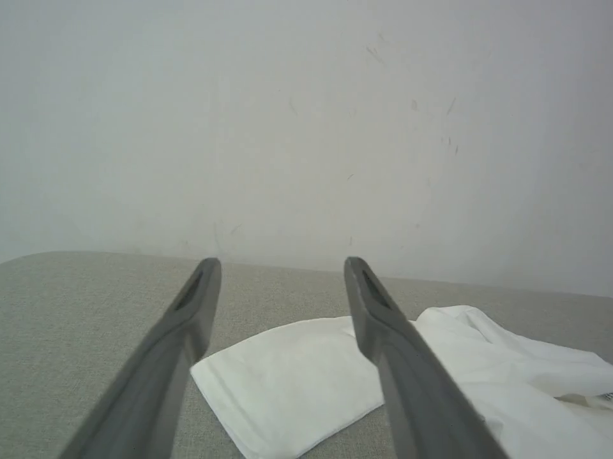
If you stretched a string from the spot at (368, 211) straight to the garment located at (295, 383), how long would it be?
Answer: 40.0 centimetres.
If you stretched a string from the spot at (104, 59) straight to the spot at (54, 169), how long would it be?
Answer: 21.8 centimetres.
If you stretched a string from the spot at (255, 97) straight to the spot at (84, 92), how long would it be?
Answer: 27.9 centimetres.
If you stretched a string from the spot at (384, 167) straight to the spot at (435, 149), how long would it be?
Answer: 9.5 centimetres.
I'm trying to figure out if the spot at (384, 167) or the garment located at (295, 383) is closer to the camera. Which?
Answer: The garment located at (295, 383).
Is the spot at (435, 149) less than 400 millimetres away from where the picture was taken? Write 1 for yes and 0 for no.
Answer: 0
